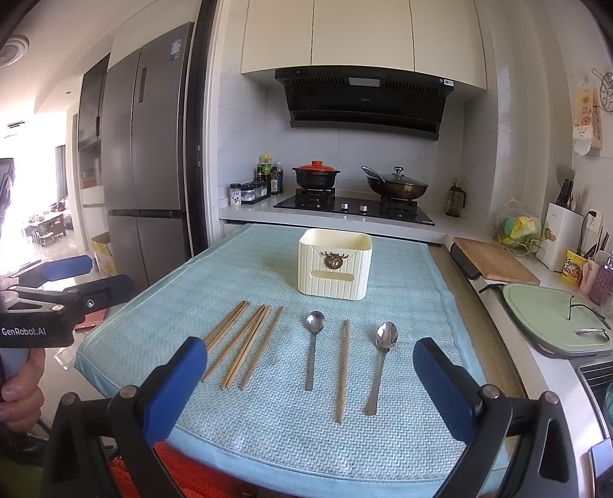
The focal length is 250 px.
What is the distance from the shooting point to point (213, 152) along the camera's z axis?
1.021m

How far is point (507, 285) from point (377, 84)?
1.119 metres

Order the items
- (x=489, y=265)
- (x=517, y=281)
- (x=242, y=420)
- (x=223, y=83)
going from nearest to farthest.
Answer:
(x=242, y=420) → (x=517, y=281) → (x=489, y=265) → (x=223, y=83)

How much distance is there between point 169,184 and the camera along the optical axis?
1.111 metres

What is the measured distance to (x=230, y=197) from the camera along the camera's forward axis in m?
1.239

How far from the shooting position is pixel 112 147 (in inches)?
45.40

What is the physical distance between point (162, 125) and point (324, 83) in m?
0.877

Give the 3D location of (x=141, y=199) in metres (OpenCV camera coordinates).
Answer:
(-0.954, -0.303, 1.202)

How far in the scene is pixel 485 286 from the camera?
510 millimetres

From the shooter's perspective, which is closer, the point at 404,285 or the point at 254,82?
the point at 404,285

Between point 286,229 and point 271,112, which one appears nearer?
point 286,229

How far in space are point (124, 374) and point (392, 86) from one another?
150.1cm

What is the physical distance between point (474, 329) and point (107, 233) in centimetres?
242.8

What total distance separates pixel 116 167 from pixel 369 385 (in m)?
1.725

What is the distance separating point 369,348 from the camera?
41.9 cm

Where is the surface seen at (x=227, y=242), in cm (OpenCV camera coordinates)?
(-29.1, -2.5, 88.9)

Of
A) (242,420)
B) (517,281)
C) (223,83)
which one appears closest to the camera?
(242,420)

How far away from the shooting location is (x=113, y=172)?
121.4cm

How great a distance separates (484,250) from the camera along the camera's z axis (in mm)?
693

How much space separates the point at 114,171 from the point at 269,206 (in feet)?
3.630

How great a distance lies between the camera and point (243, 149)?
4.265 feet

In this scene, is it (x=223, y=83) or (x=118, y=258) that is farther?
(x=118, y=258)

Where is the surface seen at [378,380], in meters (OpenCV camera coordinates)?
(0.114, 0.206, 0.345)
